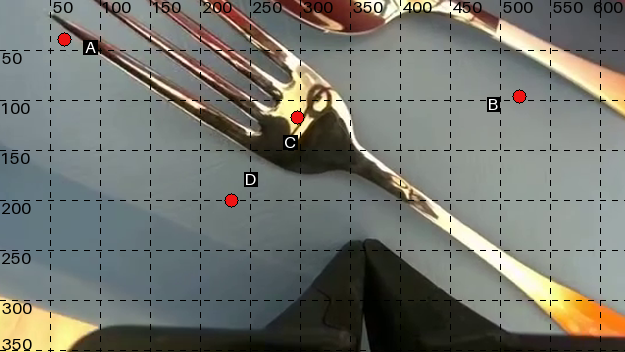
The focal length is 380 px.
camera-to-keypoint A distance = 0.089 m
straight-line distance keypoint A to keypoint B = 0.111 m
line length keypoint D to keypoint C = 0.028 m
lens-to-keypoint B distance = 0.095 m
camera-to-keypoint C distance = 0.094 m
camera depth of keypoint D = 0.098 m
